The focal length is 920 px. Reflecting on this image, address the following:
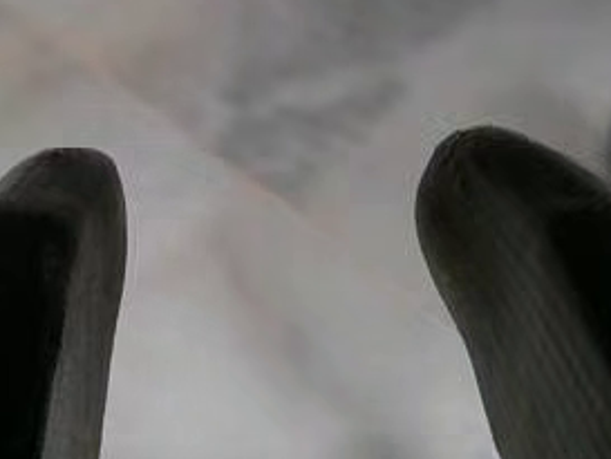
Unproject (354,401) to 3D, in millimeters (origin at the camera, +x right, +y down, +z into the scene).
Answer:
(35, 126, 704)

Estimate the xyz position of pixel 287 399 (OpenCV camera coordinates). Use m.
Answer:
(-0.015, 0.126, 0.709)

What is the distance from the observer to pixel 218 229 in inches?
27.24

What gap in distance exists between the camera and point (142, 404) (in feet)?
2.37

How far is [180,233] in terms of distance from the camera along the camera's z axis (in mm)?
695

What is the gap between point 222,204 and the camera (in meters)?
0.69

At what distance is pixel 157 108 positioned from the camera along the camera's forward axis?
68.0 centimetres

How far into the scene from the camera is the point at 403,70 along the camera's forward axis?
25.95 inches

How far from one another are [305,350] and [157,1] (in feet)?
0.93

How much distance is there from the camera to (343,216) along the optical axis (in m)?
0.68

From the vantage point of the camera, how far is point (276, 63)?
66.6cm

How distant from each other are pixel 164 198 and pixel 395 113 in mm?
184

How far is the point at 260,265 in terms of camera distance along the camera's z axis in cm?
69.3

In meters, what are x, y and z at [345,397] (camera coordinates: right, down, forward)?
(0.028, 0.123, 0.704)
